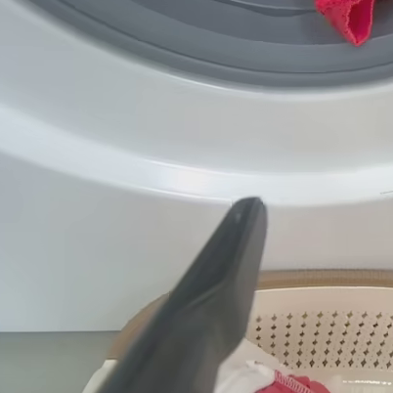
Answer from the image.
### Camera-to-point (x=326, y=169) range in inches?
10.8 inches.

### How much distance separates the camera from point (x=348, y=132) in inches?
10.0 inches.

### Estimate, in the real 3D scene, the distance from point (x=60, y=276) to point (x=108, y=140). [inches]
5.3 inches.

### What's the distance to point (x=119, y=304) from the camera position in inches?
16.0 inches.

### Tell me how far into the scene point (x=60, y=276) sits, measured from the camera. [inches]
14.6 inches.

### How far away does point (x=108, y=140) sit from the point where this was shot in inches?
10.8 inches.

